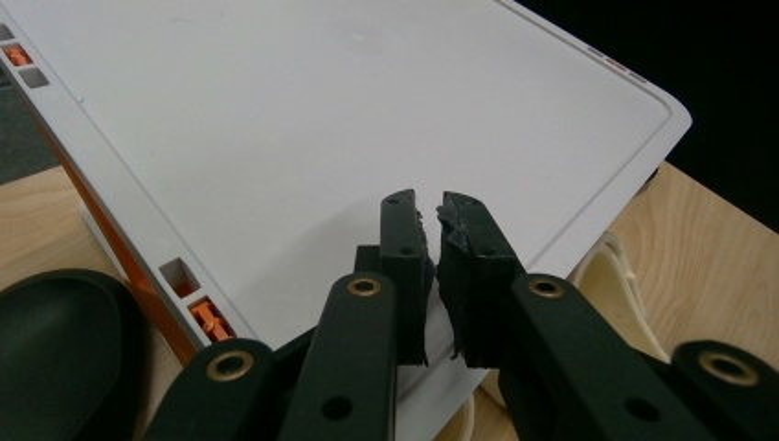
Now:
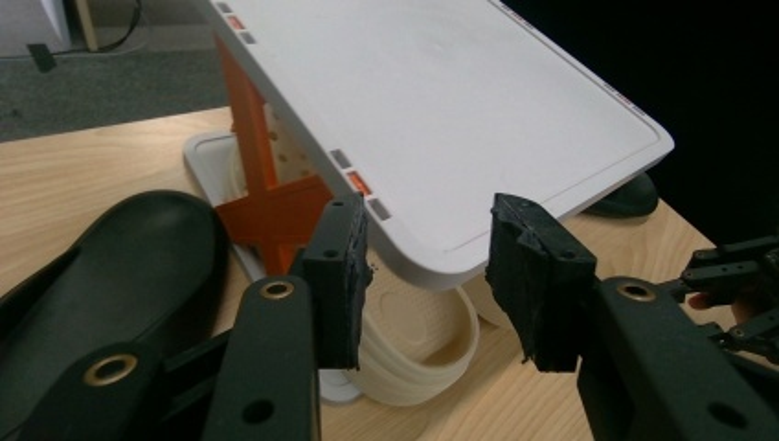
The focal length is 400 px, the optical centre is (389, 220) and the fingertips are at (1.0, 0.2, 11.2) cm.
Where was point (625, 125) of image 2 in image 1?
[626, 102]
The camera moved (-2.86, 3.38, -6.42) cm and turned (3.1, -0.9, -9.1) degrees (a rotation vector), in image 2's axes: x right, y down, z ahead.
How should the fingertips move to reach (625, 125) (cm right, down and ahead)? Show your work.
Same point in image 1: (626, 102)
Lens distortion: small
With the camera's turn undone = (626, 102) rotated by (-3.1, 0.9, 9.1) degrees = (646, 163)
Parallax in y = 163 - 125 = 38 px
Pixels from centre = 163 - 220 = -57 px
Depth = (focal length * move down - pixels from centre * move ahead) / parallax = (400 * 3.38 - (-57) * (-6.42)) / 38 = (1352 - 365.94) / 38 = 986.06 / 38 = 25.9 cm
Right of the camera = (x - centre x) * depth / focal length = (625 - 389) * 25.9 / 400 = 15.3 cm
Down from the camera = (y - centre y) * depth / focal length = (125 - 220) * 25.9 / 400 = -6.2 cm
Offset = (right, down, depth) - fingertips = (15.3, -6.2, 25.9) - (1.0, 0.2, 11.2) = (14.3, -6.4, 14.7) cm
Between the fingers? no
